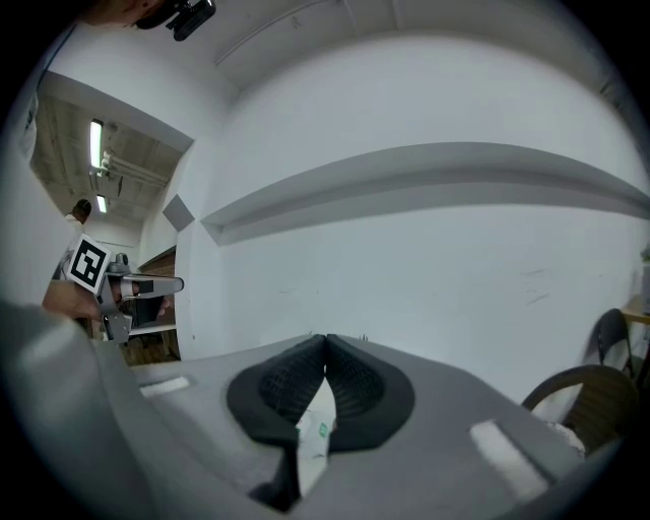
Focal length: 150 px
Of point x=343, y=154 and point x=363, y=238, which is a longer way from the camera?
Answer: Point x=363, y=238
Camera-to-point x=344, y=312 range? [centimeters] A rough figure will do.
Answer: 57 cm
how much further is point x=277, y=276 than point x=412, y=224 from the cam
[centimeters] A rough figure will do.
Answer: 21 cm
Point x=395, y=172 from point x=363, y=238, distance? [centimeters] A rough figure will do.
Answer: 29 cm
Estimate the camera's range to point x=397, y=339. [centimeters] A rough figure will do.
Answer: 49 cm
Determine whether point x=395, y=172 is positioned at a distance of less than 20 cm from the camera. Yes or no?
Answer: No
